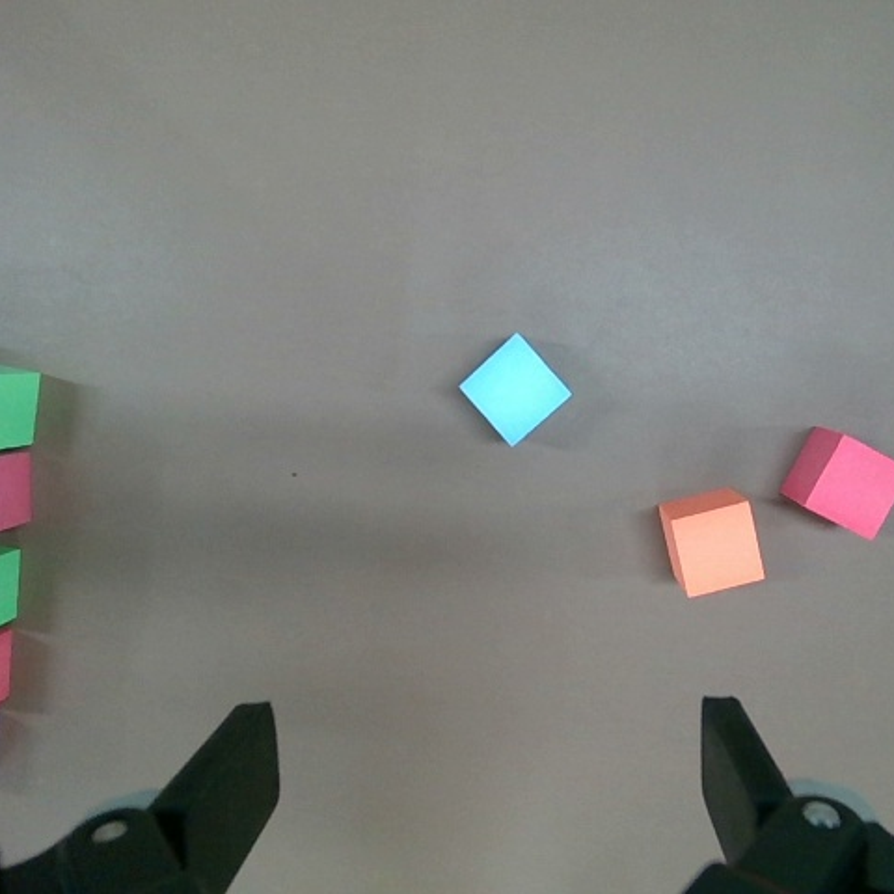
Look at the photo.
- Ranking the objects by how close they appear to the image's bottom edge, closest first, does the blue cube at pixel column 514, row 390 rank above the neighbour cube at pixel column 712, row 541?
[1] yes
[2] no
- 2
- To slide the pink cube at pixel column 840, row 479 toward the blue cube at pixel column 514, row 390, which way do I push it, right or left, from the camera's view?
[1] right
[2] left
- 2
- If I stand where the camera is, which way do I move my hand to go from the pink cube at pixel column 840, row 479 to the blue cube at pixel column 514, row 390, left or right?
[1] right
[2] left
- 2
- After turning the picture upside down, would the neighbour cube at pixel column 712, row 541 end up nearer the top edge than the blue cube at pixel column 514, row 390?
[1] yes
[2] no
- 1
